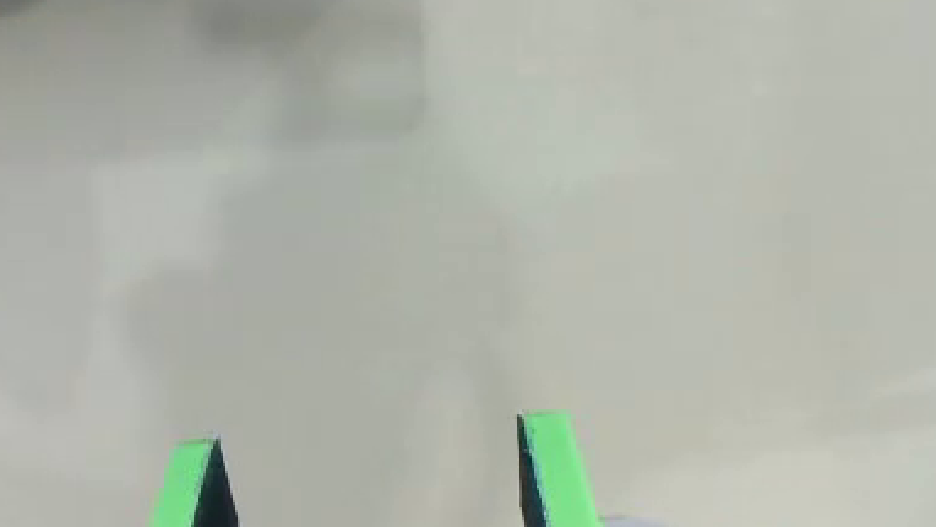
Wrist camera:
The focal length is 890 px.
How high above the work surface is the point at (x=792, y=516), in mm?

0 mm

